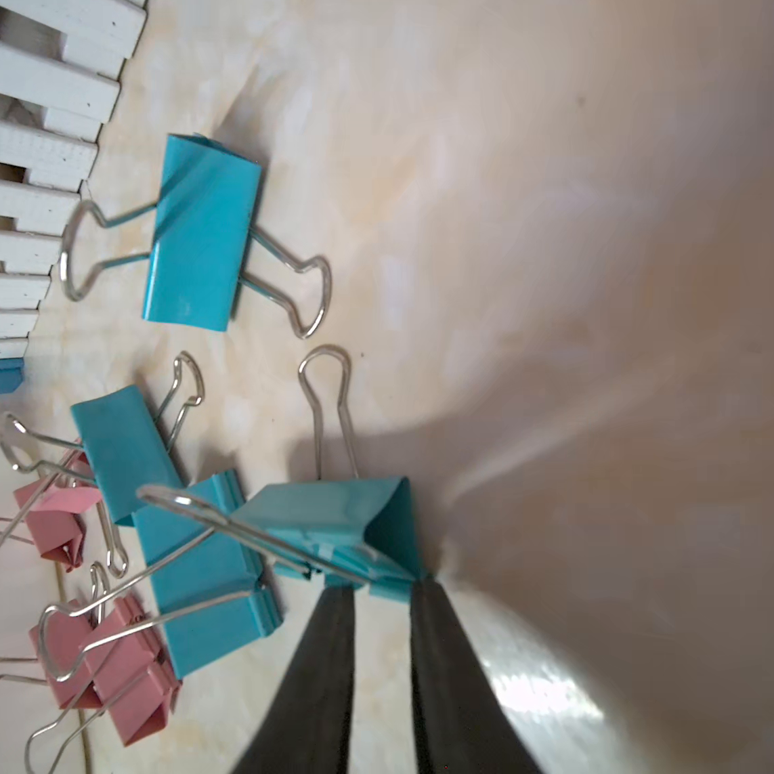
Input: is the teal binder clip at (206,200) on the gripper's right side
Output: No
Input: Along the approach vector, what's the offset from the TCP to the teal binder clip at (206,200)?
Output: Estimated 7.2 cm.
